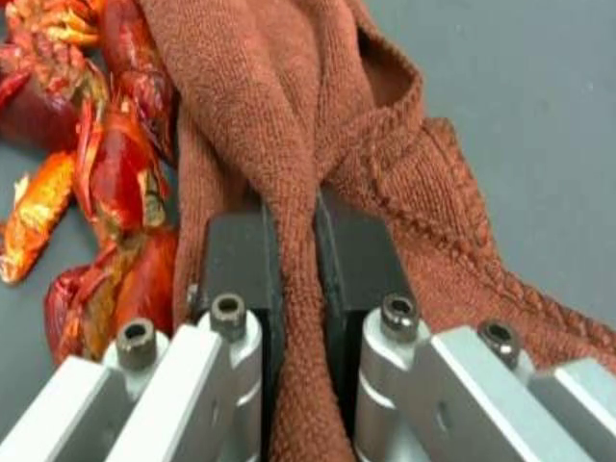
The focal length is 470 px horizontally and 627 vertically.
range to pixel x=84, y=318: 11.7 centimeters
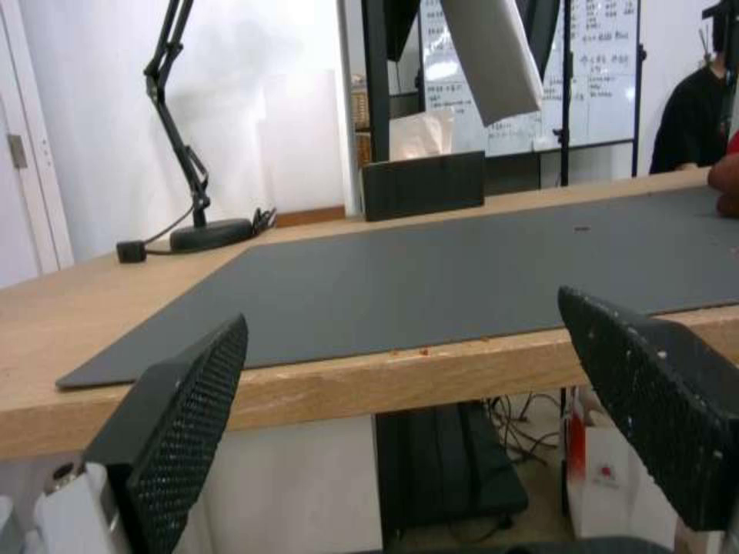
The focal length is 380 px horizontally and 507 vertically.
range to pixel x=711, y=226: 38.0 centimeters
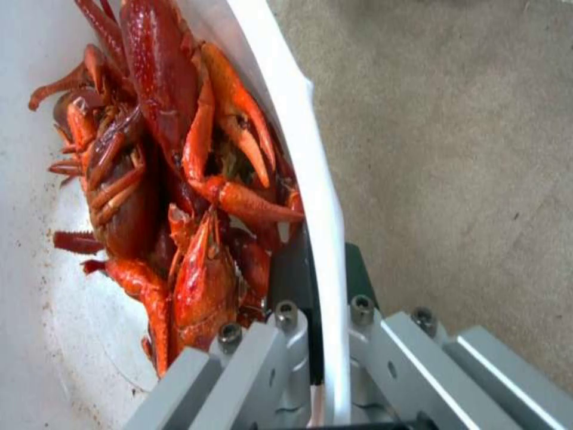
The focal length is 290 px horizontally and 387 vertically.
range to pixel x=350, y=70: 70.3 centimeters
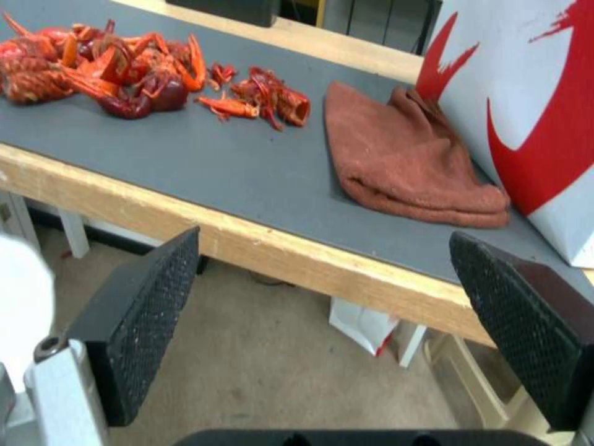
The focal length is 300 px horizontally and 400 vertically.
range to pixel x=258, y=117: 32.4 centimeters
